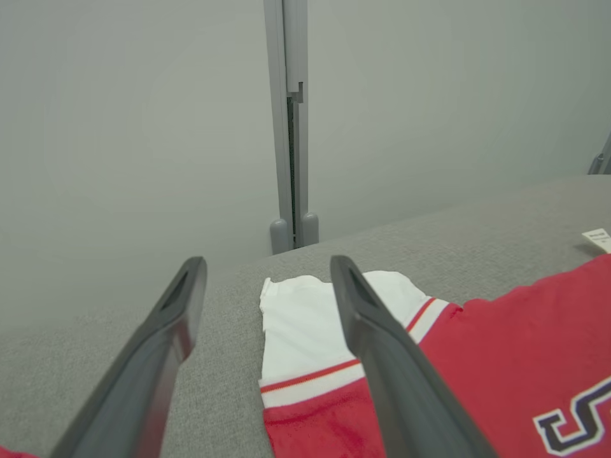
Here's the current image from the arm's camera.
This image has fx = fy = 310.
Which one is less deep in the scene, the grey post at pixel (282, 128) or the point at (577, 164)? The grey post at pixel (282, 128) is closer to the camera.
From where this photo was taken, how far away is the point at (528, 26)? 0.708 metres, roughly.
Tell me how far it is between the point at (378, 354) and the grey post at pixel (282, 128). approx 0.561 metres
